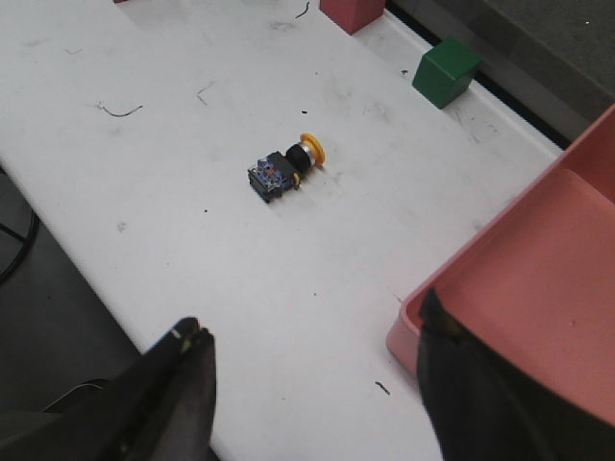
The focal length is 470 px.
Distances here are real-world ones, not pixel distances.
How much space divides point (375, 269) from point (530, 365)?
16.0cm

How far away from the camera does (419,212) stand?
492 millimetres

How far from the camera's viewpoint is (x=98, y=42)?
1.832 ft

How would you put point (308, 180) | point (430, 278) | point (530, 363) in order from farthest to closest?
point (308, 180), point (530, 363), point (430, 278)

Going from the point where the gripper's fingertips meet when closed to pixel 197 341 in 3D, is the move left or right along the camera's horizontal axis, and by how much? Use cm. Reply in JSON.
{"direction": "left", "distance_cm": 2.6}

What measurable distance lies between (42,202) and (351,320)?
31.9 centimetres

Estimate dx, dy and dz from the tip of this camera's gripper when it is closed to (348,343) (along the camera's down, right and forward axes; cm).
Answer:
(8.0, 3.6, 31.2)

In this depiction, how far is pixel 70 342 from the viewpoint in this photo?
1.110 m

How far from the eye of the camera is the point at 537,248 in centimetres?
47.7

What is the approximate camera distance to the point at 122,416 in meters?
0.072

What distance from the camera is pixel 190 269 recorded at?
1.469ft

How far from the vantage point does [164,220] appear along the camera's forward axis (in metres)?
0.468

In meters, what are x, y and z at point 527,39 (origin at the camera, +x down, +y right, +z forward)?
(-0.183, 0.227, 0.487)

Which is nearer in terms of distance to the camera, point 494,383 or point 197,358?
point 494,383

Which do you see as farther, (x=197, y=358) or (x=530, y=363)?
(x=530, y=363)

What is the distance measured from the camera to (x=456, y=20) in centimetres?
54.4

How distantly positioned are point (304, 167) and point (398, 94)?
0.540ft

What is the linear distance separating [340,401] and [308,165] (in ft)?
0.745

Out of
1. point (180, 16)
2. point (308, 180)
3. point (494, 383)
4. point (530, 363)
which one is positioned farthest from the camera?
point (180, 16)

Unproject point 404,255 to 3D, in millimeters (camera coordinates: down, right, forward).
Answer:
(36, 99, 470)

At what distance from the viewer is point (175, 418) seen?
0.291 ft

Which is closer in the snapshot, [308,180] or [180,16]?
[308,180]

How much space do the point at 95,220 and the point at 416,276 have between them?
0.316 m

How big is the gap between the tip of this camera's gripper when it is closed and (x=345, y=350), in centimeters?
32.3

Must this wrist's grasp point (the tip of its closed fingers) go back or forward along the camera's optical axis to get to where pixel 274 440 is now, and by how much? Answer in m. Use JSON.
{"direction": "forward", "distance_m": 0.272}

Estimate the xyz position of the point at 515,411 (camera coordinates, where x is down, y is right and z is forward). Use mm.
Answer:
(28, 31, 70)

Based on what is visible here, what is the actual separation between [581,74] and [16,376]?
1200 millimetres
